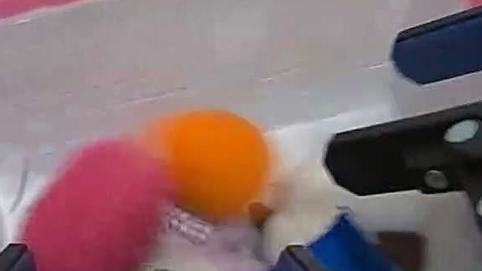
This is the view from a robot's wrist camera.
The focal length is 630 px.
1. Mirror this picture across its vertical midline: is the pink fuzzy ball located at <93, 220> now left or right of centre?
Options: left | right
right
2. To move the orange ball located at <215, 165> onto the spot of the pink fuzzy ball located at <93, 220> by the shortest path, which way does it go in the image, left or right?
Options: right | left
left
